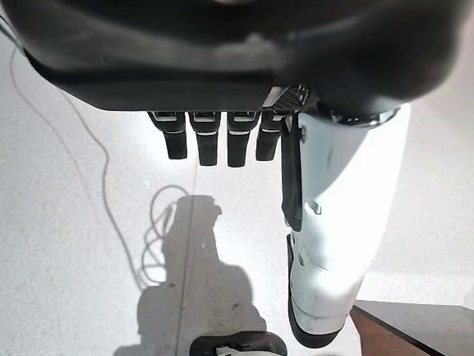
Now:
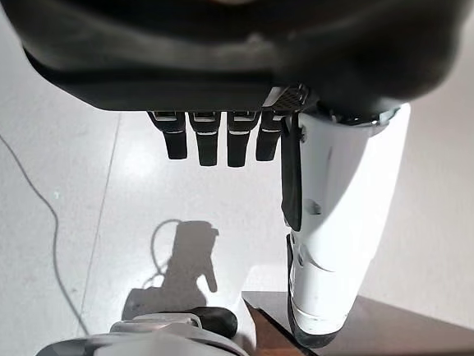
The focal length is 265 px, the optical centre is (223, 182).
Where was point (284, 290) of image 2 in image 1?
[391, 300]
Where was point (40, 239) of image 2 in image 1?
[135, 231]
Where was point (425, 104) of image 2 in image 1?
out of view
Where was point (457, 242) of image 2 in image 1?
out of view
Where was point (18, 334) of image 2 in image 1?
[121, 328]
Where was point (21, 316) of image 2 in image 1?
[123, 309]
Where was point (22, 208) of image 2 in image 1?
[114, 197]
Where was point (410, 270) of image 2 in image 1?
out of view
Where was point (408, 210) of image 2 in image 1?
out of view
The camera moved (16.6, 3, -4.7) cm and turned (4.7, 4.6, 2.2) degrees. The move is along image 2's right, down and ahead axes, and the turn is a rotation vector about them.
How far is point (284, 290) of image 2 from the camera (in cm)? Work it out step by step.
Same point in image 1: (391, 300)
Lens distortion: small
With the camera's turn undone = (391, 300) rotated by (-4.7, -4.6, -2.2) degrees = (373, 314)
Disparity in x = 373 - 284 = 89 px
Pixels from centre = 373 - 223 = 150 px
Depth = (focal length · move right - pixels from centre · move ahead) / disparity = (265 · 16.6 - 150 · (-4.7)) / 89 = (4399 - (-705)) / 89 = 5104 / 89 = 57.3 cm
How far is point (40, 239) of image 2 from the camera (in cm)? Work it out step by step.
Same point in image 1: (135, 231)
Lens distortion: small
With the camera's turn undone = (135, 231) rotated by (-4.7, -4.6, -2.2) degrees = (111, 260)
Disparity in x = 111 - 40 = 71 px
Pixels from centre = 111 - 223 = -112 px
Depth = (focal length · move right - pixels from centre · move ahead) / disparity = (265 · 16.6 - (-112) · (-4.7)) / 71 = (4399 - 526.4) / 71 = 3872.6 / 71 = 54.5 cm
